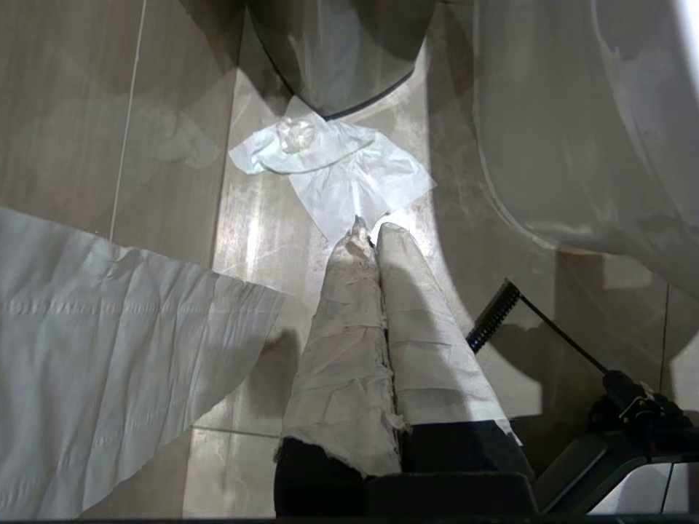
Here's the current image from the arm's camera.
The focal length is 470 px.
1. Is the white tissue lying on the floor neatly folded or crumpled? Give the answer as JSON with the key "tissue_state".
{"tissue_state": "crumpled"}
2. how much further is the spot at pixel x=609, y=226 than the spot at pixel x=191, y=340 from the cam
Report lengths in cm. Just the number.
16.8
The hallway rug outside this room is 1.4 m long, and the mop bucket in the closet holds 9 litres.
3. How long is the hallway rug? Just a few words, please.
1.4 m long
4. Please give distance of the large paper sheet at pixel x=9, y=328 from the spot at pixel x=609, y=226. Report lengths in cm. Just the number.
45.5
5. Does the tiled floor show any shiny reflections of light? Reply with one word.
Yes
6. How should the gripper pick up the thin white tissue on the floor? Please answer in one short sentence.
Pinch a raised fold gently and lift slowly so it doesn't tear.
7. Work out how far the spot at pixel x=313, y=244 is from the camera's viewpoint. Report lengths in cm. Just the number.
64.3
